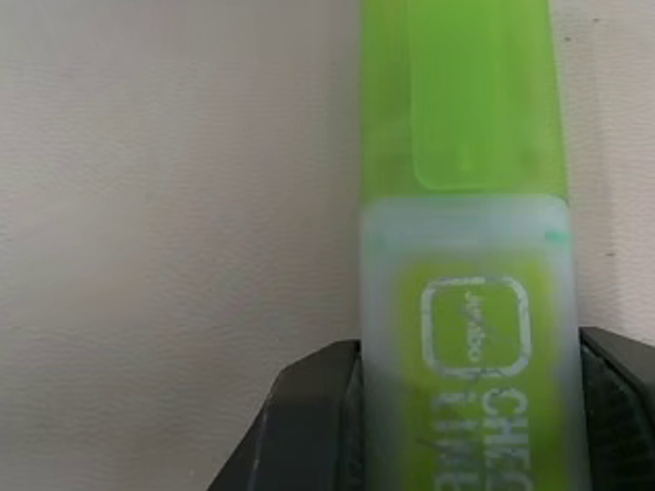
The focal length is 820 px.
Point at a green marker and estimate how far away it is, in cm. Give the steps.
Pixel: (468, 396)
Opposite edges: (366, 379), (580, 377)
Apparent span = √((580 - 366)² + (379 - 377)²) = 214 px
True span ≈ 2.2 cm
Depth = focal length · true span / apparent span = 820 · 2.2 / 214 = 8.4 cm
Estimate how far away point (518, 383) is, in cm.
8.3
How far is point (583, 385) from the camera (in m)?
0.09
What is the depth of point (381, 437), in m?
0.08
